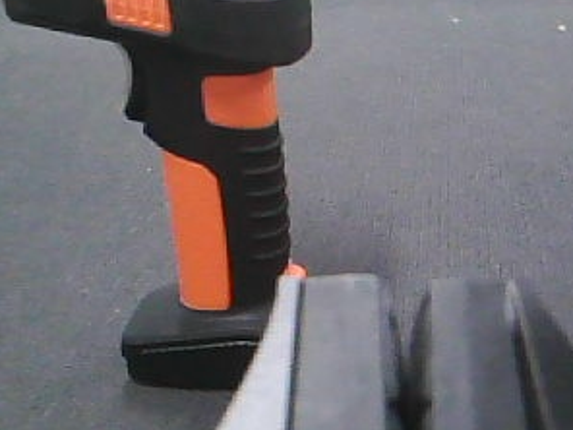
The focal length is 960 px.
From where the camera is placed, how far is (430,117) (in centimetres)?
60.5

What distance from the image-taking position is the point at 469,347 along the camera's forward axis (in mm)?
99

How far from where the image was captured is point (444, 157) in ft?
1.792

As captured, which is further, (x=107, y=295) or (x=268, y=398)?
(x=107, y=295)

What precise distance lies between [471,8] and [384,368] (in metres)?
0.766

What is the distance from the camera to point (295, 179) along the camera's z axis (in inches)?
21.38

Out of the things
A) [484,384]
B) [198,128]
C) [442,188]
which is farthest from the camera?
[442,188]

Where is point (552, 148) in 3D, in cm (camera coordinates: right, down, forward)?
(15.4, -3.7, 54.4)

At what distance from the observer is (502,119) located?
23.22 inches

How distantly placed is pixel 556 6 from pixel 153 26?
0.575m

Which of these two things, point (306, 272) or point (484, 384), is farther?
point (306, 272)

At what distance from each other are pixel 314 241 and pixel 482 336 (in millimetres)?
377

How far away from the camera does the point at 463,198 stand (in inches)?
19.66

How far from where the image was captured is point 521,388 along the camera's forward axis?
0.306ft

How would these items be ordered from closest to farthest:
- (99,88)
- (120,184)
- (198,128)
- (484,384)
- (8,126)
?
(484,384)
(198,128)
(120,184)
(8,126)
(99,88)

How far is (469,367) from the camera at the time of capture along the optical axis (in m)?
0.096

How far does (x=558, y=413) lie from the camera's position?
0.286ft

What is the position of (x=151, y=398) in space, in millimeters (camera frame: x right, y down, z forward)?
(-49, 67, 379)

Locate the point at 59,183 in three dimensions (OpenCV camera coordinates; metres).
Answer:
(-0.128, -0.019, 0.568)

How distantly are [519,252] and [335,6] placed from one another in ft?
1.536

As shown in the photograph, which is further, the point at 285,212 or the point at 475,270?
the point at 475,270

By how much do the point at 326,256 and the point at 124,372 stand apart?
0.112 metres
